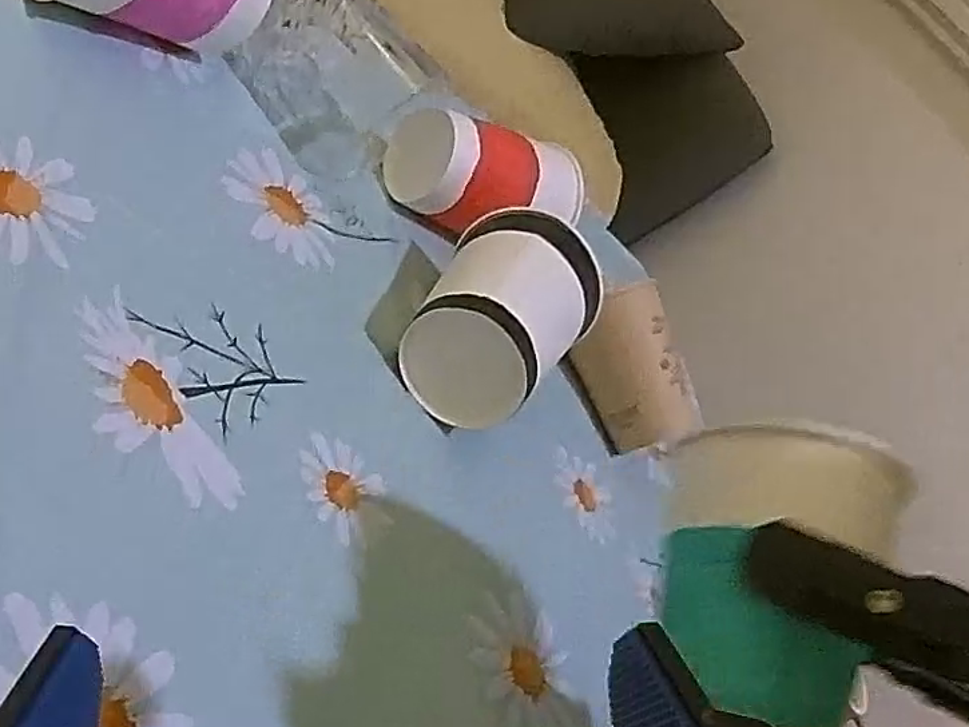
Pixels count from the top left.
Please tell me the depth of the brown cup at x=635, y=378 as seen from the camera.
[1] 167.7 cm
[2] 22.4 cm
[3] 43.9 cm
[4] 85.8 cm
3
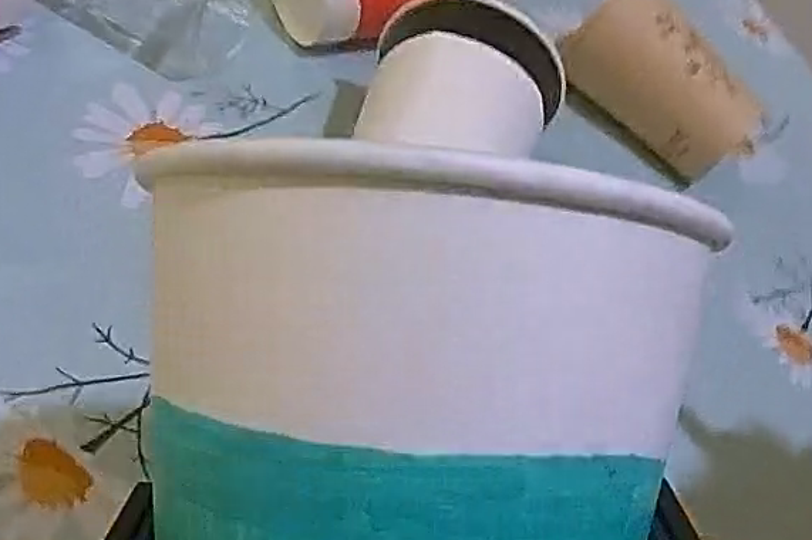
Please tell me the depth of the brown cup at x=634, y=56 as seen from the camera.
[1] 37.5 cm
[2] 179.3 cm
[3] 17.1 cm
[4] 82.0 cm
1
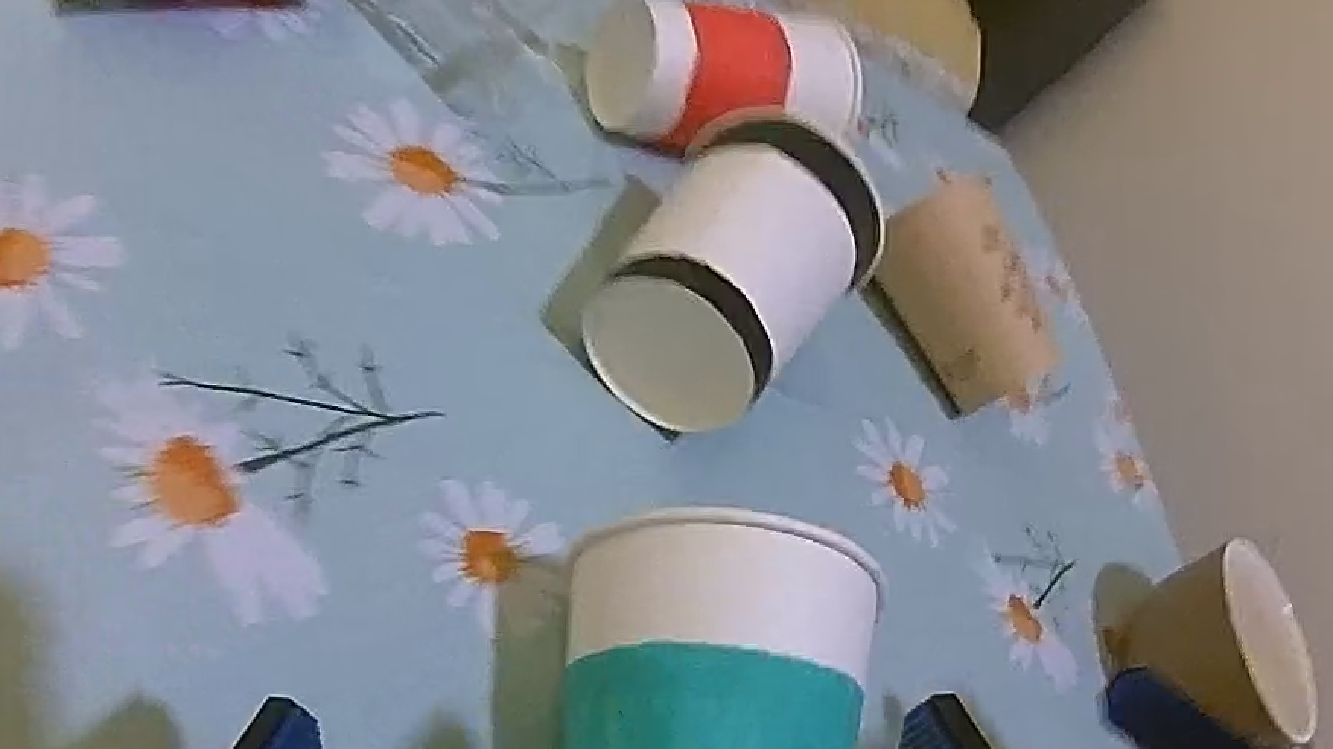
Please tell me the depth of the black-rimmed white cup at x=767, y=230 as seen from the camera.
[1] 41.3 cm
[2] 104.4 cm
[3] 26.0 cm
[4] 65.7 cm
3
